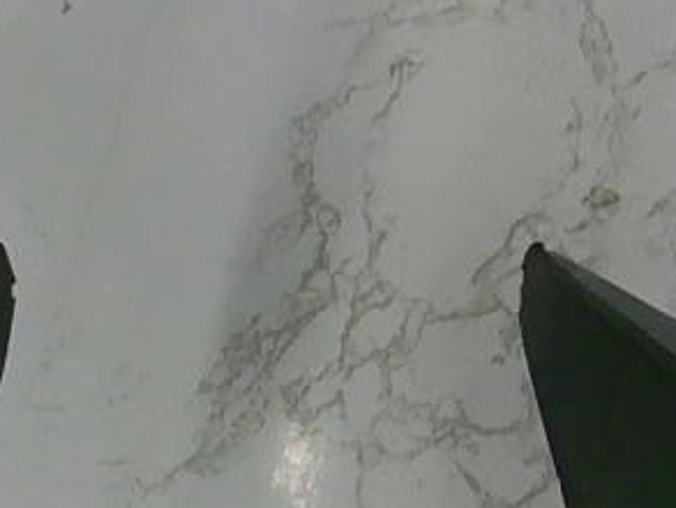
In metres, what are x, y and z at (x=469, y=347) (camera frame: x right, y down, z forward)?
(0.042, 0.029, 0.299)

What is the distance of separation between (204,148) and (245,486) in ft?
0.345

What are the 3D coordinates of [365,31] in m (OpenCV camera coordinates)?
(0.009, -0.074, 0.296)

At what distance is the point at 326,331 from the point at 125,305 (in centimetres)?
6.3

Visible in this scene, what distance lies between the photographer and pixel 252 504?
0.936 ft

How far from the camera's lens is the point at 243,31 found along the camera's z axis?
0.948 ft

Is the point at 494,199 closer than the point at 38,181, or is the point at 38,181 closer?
the point at 38,181

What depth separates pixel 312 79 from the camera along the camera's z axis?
0.959ft

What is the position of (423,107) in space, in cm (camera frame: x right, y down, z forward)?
(2.8, -4.9, 29.8)

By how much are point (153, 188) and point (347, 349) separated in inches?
3.14

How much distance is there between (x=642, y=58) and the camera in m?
0.312

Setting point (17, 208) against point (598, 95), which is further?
point (598, 95)

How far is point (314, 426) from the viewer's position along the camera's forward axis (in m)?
0.289

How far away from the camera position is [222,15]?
288 millimetres

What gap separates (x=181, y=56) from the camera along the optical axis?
0.285 metres

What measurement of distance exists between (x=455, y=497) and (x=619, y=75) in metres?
0.150

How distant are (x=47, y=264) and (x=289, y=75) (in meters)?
0.098

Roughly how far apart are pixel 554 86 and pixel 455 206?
0.054 m

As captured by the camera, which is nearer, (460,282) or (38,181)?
(38,181)

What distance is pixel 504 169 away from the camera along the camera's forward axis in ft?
0.992

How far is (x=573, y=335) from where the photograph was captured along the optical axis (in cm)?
13.0
